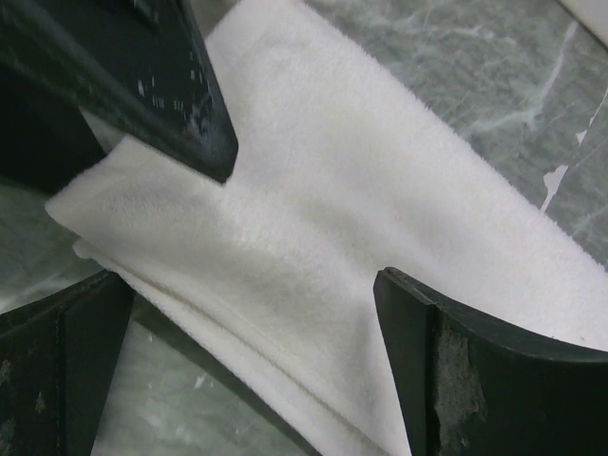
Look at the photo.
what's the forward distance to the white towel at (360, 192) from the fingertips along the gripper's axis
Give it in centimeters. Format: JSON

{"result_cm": 5.1}

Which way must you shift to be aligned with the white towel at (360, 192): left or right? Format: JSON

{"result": "right"}

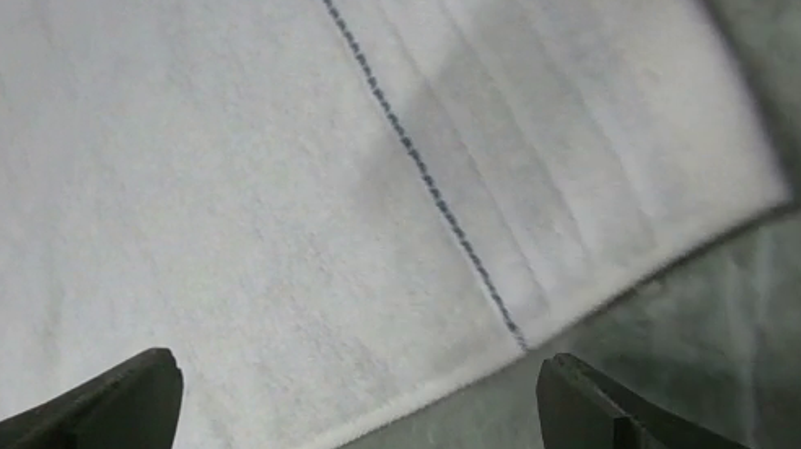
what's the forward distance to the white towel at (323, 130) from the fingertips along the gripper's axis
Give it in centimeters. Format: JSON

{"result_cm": 7.6}

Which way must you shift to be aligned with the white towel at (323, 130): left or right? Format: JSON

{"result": "left"}

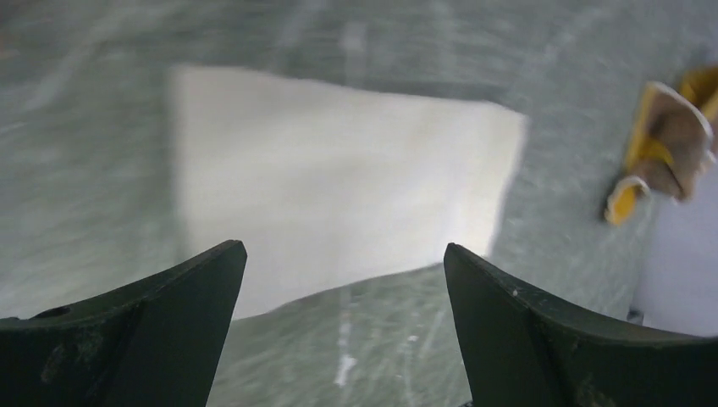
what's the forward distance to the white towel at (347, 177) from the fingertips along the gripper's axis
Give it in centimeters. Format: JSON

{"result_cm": 12.4}

